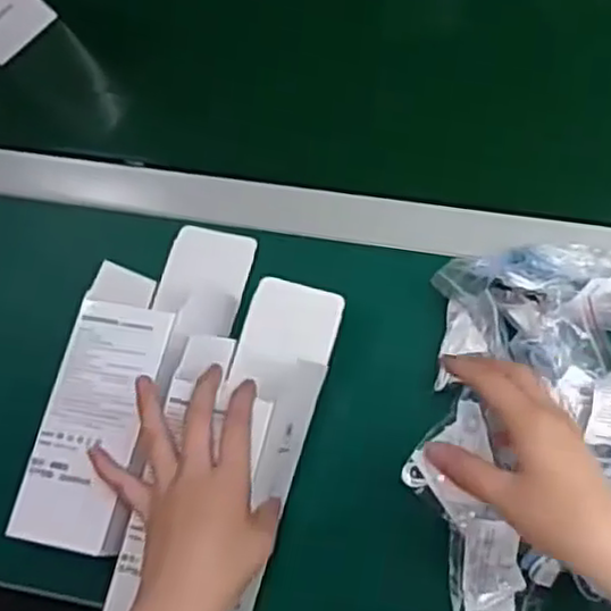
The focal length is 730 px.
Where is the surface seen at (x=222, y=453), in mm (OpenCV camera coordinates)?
(-46, 89, 485)

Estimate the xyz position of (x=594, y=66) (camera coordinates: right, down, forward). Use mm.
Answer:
(321, -266, 751)

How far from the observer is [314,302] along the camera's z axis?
1.878ft

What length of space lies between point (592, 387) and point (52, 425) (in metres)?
0.37

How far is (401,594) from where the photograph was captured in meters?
0.57

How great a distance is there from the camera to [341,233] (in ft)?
3.53

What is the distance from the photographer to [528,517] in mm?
356

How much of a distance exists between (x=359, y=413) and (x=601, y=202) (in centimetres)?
41.8

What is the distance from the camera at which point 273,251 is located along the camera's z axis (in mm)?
628

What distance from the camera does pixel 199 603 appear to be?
45.6 centimetres

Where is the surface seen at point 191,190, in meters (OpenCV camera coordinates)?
(-0.146, -0.162, 1.053)

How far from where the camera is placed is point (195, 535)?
18.41 inches

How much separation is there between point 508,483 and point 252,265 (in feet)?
1.06

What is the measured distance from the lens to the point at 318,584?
1.868ft

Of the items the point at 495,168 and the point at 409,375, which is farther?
the point at 495,168

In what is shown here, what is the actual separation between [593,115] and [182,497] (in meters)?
0.59

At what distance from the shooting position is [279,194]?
1.05m

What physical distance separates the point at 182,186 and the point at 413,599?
655 mm

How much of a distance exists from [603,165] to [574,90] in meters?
0.09
